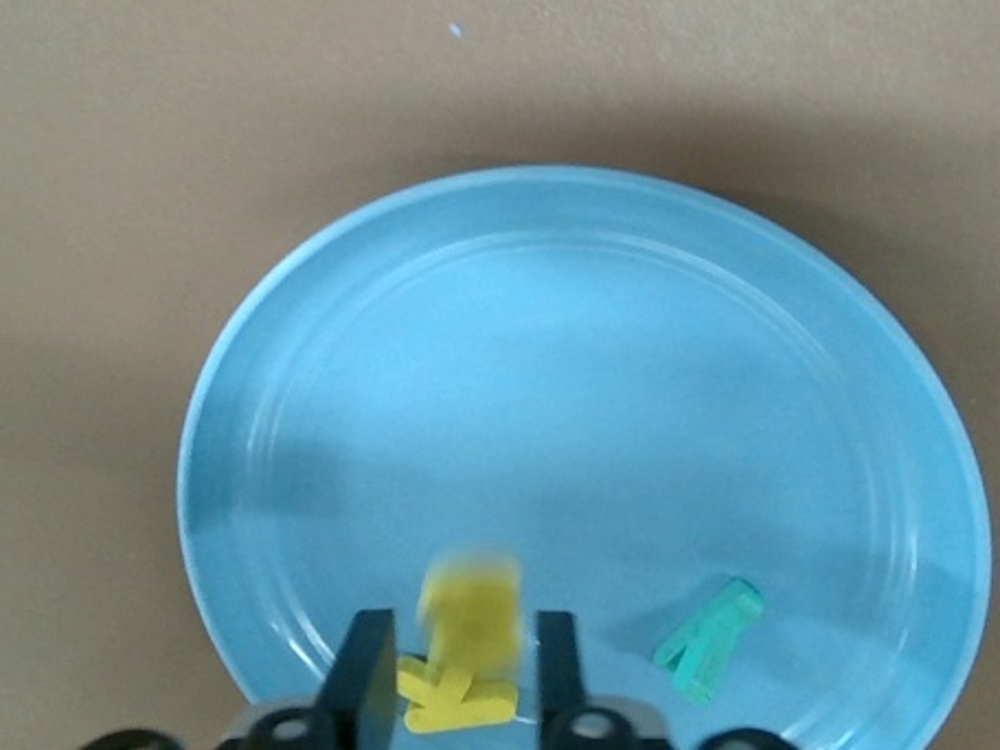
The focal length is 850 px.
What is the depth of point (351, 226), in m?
0.186
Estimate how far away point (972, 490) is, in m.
0.181
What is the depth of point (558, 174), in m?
0.175
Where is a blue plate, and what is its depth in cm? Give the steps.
Pixel: (593, 373)
Endpoints: (193, 398), (985, 519)
Apparent span = √((985 - 193)² + (519 - 398)²) = 801 px
Actual span ≈ 18.3 cm
Depth = focal length · actual span / apparent span = 850 · 18.3 / 801 = 19.4 cm
